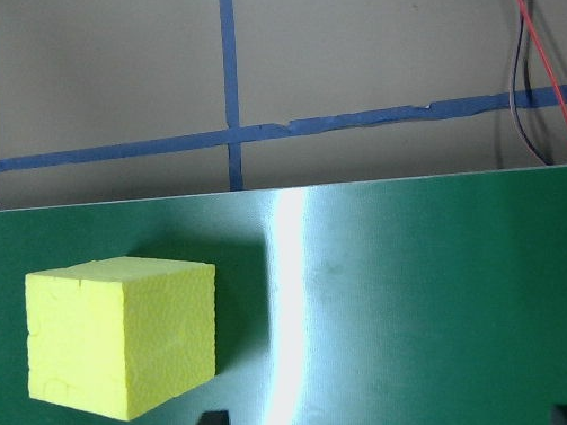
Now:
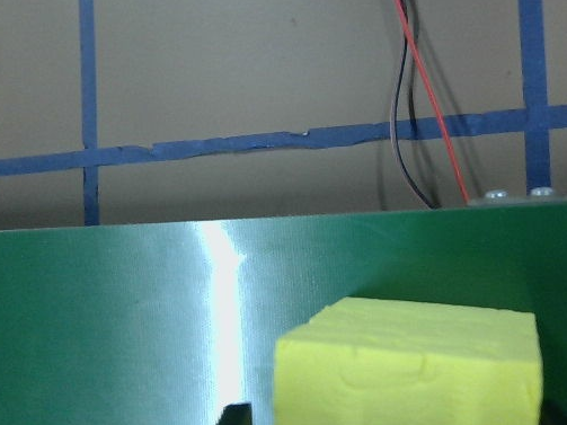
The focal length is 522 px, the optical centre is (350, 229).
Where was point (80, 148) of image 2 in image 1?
[224, 127]
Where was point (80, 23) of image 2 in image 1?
[221, 18]
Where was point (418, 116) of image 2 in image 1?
[533, 87]
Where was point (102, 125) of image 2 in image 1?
[243, 107]
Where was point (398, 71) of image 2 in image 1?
[515, 47]
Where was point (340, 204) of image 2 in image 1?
[461, 168]
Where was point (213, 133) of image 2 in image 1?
[343, 110]
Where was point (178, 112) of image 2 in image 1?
[311, 92]
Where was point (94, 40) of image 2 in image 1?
[233, 32]
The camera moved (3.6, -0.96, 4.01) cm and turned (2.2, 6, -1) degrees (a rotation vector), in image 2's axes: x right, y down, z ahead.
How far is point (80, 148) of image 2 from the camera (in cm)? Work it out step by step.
Same point in image 1: (224, 127)
Lens distortion: small
With the camera's turn undone = (224, 127) rotated by (-2.2, -6, 1) degrees = (167, 142)
Shift in x = 167 - 80 = 87 px
Pixels from centre = 167 - 350 = -183 px
Depth = (focal length * move right - pixels from centre * move ahead) / shift = (522 * 3.6 - (-183) * 4.01) / 87 = (1879.2 - (-733.83)) / 87 = 2613.03 / 87 = 30.0 cm
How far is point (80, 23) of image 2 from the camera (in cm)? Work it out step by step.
Same point in image 1: (221, 18)
Lens distortion: small
With the camera's turn undone = (221, 18) rotated by (-2.2, -6, 1) degrees = (167, 32)
Shift in x = 167 - 80 = 87 px
Pixels from centre = 167 - 350 = -183 px
Depth = (focal length * move right - pixels from centre * move ahead) / shift = (522 * 3.6 - (-183) * 4.01) / 87 = (1879.2 - (-733.83)) / 87 = 2613.03 / 87 = 30.0 cm
